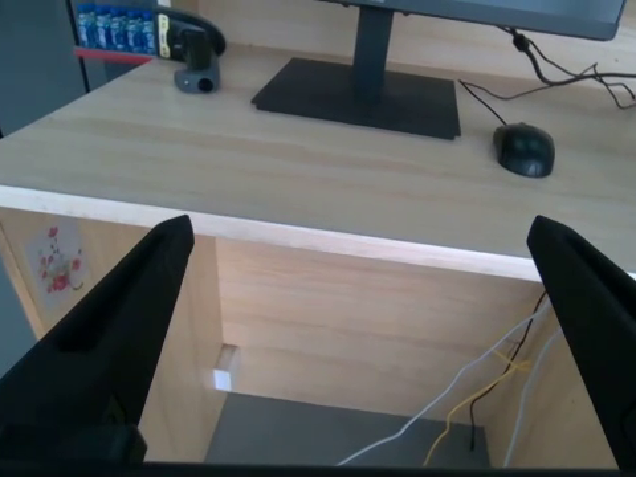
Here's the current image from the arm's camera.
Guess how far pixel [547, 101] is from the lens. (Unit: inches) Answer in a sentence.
Relative to the camera, pixel [547, 101] sits at a depth of 21.7 in.
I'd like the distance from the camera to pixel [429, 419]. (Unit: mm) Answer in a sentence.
Along the camera's viewing axis, pixel [429, 419] is 1052 mm out.
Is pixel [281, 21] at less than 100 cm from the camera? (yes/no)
yes
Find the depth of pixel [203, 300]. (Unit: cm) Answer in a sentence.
Pixel [203, 300] has a depth from the camera of 82.8 cm.
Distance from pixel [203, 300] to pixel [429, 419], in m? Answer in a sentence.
The distance from pixel [429, 419] to pixel [203, 300] is 0.638 m.
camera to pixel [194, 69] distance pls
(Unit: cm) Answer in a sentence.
Along the camera's viewing axis, pixel [194, 69] is 45.6 cm out.
